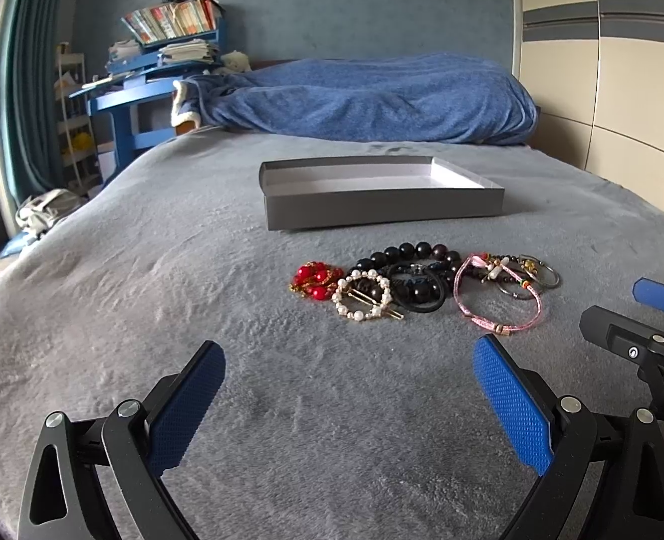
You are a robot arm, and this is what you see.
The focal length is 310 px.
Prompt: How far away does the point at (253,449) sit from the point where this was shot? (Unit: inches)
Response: Roughly 4.6 in from the viewpoint.

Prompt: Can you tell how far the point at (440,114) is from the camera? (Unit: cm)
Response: The point at (440,114) sits about 96.0 cm away.

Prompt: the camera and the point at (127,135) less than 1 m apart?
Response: no

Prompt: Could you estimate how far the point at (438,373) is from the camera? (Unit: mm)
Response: Maybe 153 mm.

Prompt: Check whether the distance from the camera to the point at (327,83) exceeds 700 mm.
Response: yes

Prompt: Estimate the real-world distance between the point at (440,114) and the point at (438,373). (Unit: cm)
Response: About 106.5 cm apart.

